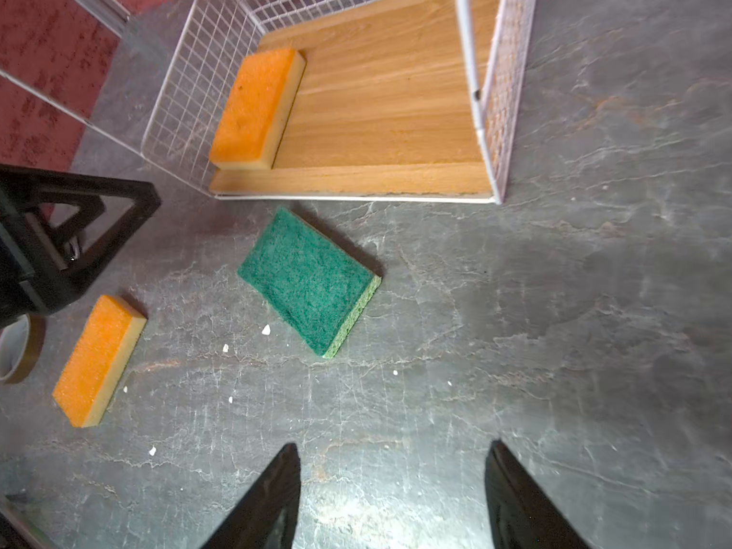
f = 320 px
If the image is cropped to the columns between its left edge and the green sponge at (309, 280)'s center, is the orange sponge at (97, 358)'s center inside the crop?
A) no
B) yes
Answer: B
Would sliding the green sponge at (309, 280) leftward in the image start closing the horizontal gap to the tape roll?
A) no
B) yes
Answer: B
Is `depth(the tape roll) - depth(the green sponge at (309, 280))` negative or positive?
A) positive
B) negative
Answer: A
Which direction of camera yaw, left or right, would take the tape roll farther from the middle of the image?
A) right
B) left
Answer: A
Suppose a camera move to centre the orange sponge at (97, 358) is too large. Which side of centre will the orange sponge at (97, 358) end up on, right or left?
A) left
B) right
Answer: B
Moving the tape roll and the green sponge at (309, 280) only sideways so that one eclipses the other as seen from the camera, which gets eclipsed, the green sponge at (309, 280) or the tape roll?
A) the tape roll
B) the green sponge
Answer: A
